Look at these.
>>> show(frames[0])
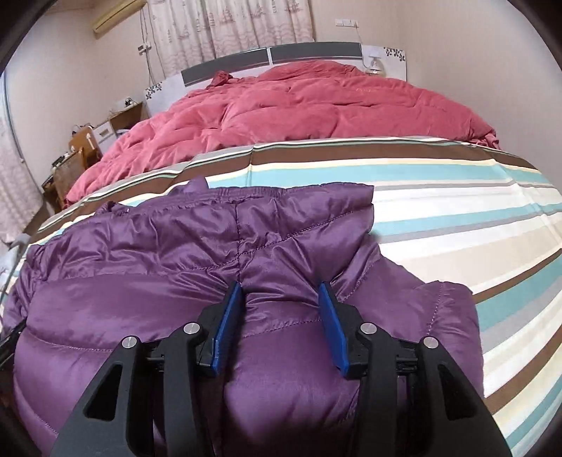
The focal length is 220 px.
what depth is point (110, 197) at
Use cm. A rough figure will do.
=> 33
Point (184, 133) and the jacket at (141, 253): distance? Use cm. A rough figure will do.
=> 58
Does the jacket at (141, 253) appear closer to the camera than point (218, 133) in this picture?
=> Yes.
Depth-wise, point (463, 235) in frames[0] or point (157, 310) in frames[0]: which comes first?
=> point (157, 310) in frames[0]
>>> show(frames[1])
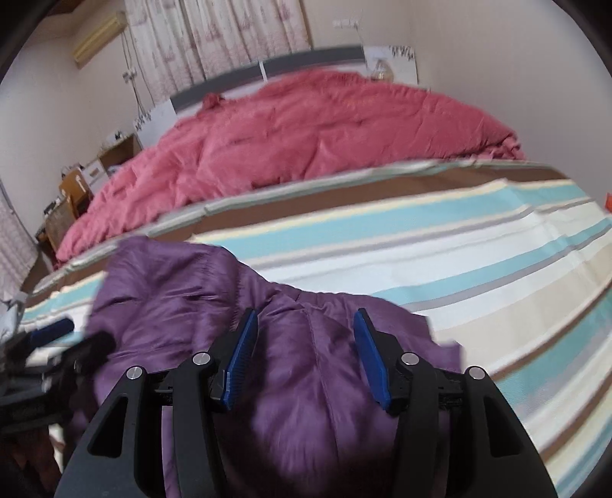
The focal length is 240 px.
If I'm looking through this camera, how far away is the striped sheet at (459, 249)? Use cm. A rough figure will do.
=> 19
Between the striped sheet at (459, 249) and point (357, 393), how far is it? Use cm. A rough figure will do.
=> 18
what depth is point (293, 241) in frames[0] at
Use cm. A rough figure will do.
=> 13
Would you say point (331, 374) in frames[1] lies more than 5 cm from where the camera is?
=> Yes.
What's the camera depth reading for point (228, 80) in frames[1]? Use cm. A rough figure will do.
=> 161
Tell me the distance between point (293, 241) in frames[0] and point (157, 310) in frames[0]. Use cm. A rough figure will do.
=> 9
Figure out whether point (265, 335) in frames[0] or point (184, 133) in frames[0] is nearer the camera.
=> point (265, 335) in frames[0]
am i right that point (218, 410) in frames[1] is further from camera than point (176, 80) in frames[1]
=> No.
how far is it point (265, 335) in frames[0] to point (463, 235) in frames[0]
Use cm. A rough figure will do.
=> 20
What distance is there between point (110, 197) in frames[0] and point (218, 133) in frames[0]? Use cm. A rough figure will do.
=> 31
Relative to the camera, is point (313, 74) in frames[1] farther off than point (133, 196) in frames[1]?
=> Yes.
